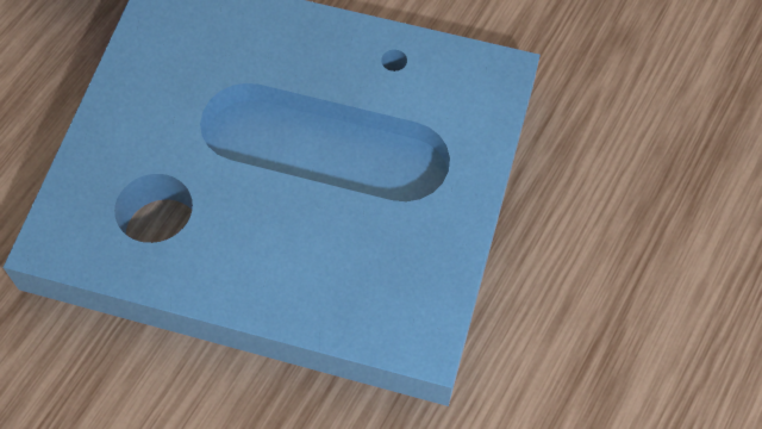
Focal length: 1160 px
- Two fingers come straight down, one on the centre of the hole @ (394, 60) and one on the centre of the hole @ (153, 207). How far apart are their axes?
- ~130 mm
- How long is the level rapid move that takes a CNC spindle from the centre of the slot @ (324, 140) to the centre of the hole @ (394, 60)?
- ~54 mm
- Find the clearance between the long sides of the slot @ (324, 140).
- ~41 mm
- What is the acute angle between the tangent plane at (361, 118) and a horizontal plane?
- ~89 deg
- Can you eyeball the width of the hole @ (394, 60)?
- ~12 mm
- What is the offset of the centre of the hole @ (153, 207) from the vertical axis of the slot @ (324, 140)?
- ~81 mm
